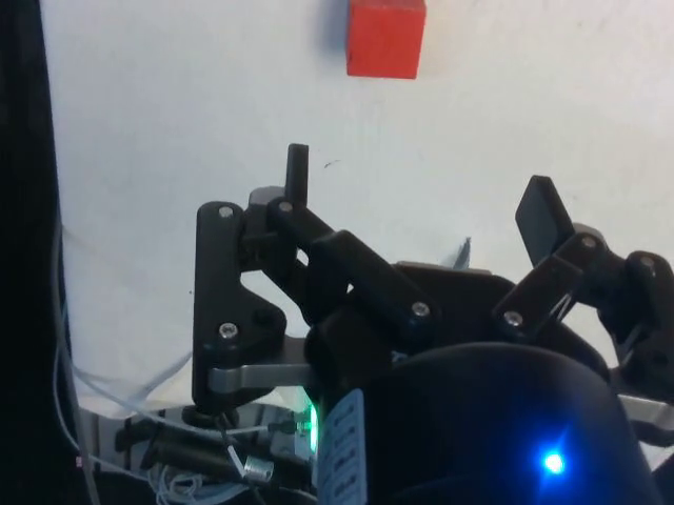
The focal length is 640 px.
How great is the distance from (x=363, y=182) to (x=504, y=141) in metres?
0.125

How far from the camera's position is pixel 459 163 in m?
0.559

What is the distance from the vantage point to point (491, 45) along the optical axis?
1.599 feet

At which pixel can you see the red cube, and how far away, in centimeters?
(387, 39), 43.0 centimeters

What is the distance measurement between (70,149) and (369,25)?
281mm

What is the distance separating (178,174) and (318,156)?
4.89 inches

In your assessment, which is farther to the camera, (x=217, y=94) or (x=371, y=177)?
(x=371, y=177)

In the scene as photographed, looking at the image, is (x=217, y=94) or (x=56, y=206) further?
(x=56, y=206)

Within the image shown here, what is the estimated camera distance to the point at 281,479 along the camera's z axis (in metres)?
0.857

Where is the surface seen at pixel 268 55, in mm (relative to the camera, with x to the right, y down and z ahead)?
(-54, -159, 490)

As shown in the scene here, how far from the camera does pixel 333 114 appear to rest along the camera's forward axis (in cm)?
52.4

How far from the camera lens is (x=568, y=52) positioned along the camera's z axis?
49.2 cm

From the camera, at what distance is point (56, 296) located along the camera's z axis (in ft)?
2.149

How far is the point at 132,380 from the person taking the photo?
2.489ft

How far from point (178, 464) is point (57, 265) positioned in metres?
0.334

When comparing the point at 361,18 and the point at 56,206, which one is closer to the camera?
the point at 361,18

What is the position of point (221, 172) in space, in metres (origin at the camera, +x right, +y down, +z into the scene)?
(-0.103, -0.081, 0.561)

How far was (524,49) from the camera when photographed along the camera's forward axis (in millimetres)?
490
